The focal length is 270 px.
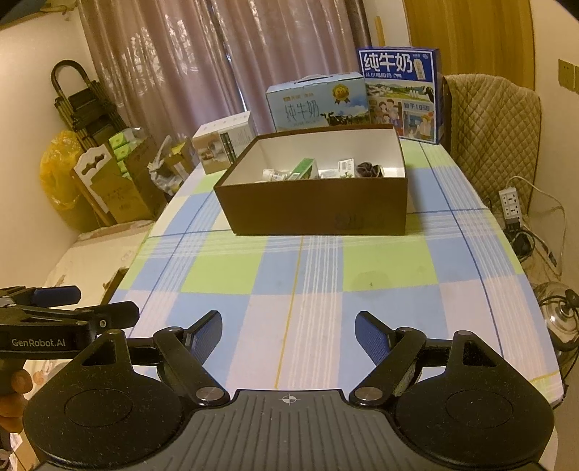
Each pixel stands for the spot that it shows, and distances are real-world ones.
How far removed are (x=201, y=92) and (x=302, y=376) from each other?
1.807 meters

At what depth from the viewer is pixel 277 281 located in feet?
1.453

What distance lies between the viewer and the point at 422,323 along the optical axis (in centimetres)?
32.3

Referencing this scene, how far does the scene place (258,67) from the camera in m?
1.386

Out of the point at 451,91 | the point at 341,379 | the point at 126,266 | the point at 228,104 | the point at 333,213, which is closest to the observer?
the point at 341,379

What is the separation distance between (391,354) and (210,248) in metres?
0.515

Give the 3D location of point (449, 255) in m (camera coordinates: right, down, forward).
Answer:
(0.264, 0.007, 0.390)

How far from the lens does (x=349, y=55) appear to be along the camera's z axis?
1.222 m

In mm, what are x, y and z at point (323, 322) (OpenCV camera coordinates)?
(48, 100, 367)

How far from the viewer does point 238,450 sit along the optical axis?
0.040 meters

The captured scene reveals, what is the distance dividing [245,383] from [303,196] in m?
0.303

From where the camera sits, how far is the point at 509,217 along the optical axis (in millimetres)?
740

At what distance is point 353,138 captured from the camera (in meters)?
0.583

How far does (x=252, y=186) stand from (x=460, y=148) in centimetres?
70.6

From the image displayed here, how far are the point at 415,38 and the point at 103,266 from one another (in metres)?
1.583

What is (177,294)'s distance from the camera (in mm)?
472

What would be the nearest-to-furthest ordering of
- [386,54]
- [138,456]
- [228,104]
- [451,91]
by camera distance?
[138,456] → [386,54] → [451,91] → [228,104]

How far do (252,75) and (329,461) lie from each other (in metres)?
1.806

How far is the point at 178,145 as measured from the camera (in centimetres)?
129.8

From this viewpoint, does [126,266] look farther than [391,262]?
Yes

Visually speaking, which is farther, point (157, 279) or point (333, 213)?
point (157, 279)

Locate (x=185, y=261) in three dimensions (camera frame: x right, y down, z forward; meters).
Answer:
(-0.218, 0.022, 0.538)

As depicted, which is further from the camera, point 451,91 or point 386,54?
point 451,91
